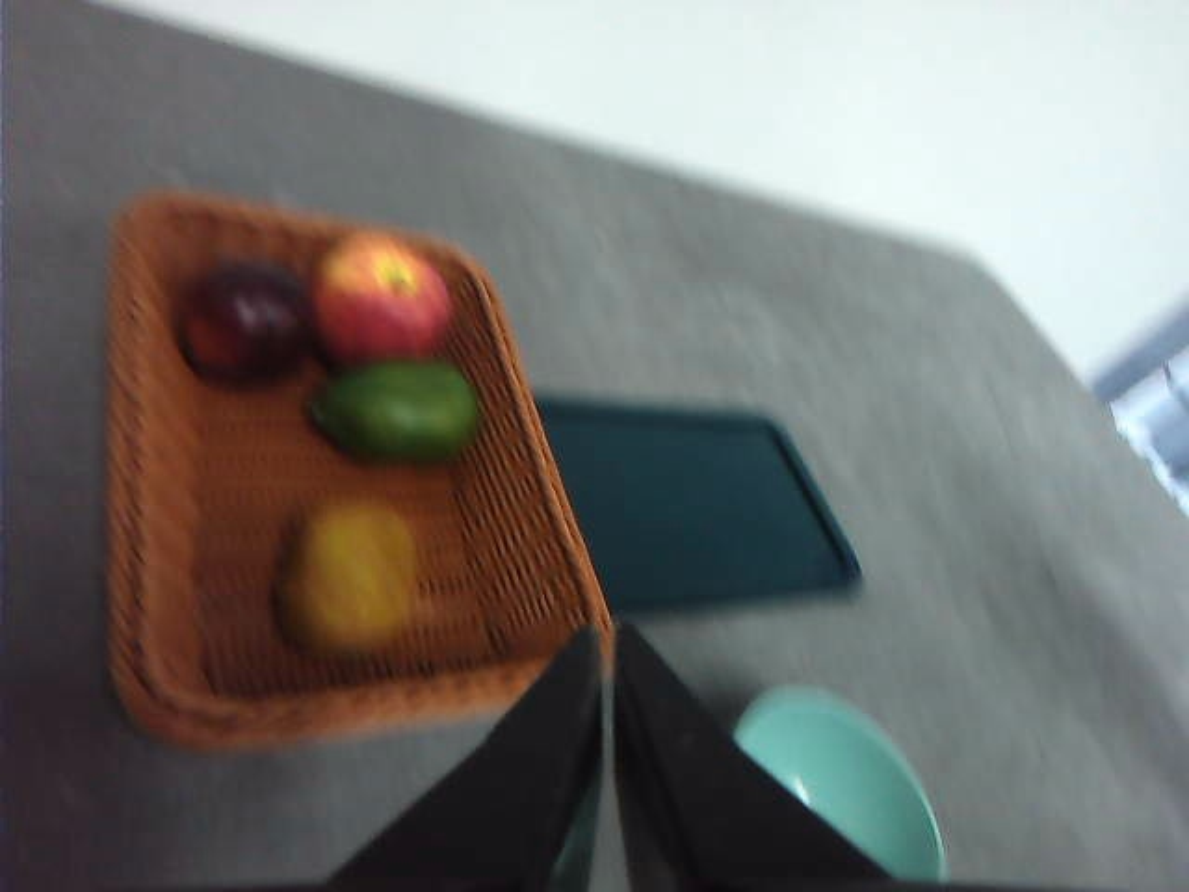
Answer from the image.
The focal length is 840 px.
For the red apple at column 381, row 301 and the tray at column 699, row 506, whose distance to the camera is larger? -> The tray.
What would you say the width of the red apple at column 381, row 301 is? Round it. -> 7 centimeters.
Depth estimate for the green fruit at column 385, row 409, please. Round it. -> 41 centimeters.
